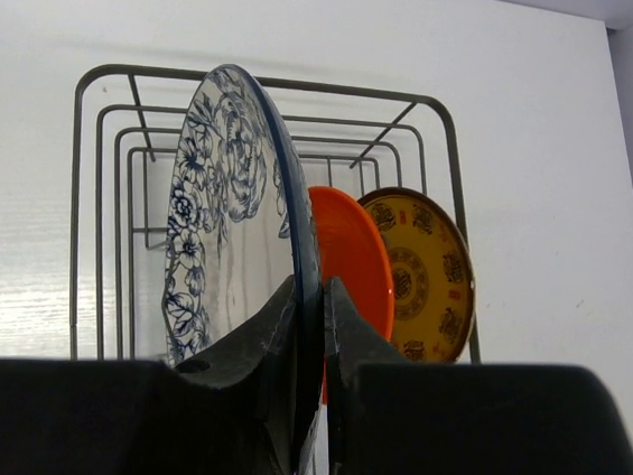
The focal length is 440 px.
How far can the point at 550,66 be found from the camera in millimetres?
526

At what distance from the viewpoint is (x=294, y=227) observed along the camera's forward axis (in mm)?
127

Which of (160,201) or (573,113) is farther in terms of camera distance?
(573,113)

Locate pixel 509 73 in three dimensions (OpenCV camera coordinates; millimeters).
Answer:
(225, -192, 501)

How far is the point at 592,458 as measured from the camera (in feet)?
0.10

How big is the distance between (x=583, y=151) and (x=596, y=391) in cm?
59.2

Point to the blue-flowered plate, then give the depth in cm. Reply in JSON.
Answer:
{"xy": [226, 235], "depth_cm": 21.9}

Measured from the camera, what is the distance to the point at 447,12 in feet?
1.58

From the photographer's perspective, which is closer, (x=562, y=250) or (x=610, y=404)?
(x=610, y=404)

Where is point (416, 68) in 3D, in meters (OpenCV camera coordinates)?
(0.105, -0.178, 0.456)

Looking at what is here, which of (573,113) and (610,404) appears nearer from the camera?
(610,404)

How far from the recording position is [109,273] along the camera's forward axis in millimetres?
335

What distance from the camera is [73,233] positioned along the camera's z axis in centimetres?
33.0

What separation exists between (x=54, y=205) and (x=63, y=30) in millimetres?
139

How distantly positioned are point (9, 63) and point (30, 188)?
96mm

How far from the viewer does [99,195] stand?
1.109ft

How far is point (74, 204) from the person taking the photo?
0.33m

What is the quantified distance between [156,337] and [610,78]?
62.7cm
